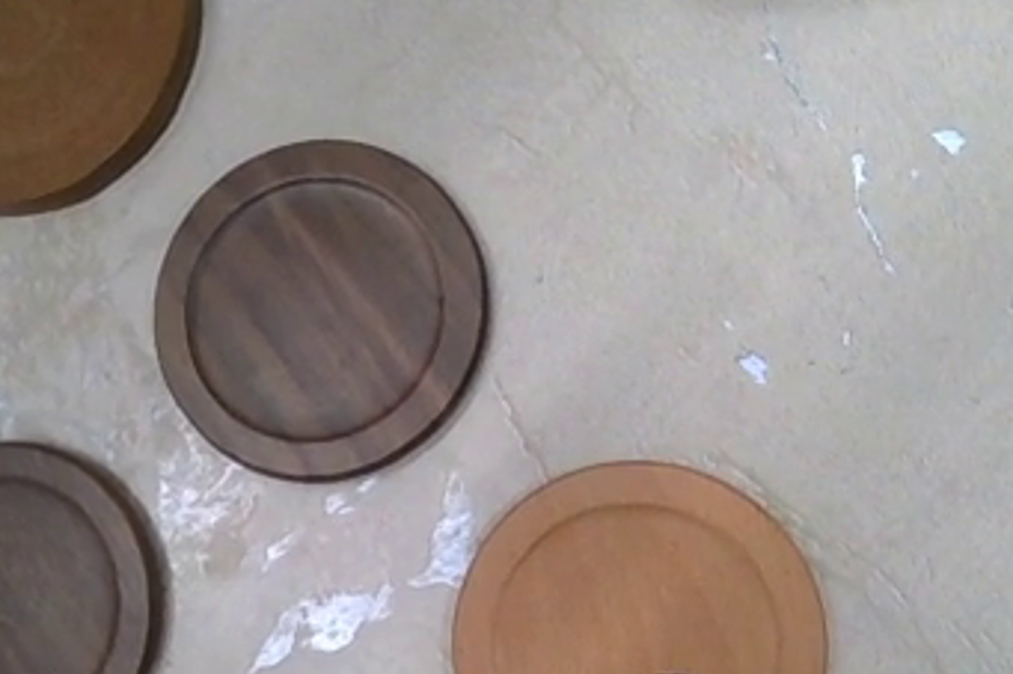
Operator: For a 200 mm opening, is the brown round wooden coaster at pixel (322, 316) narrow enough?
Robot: yes
